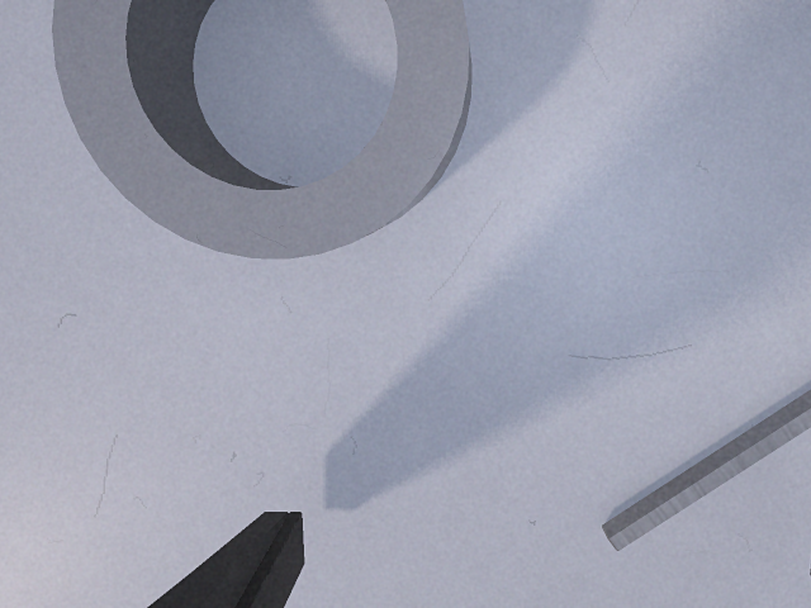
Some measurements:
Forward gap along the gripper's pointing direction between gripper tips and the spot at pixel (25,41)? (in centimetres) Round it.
1 centimetre.

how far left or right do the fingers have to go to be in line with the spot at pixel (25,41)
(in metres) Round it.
Left by 0.08 metres.

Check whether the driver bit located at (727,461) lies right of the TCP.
Yes.

